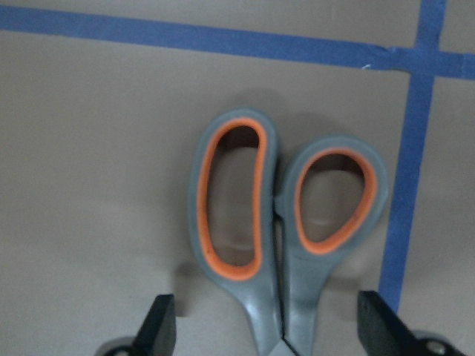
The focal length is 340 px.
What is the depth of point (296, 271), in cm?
13.9
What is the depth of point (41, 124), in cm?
14.7
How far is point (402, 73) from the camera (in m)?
0.140
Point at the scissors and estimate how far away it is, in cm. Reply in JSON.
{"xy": [284, 331], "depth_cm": 14.5}
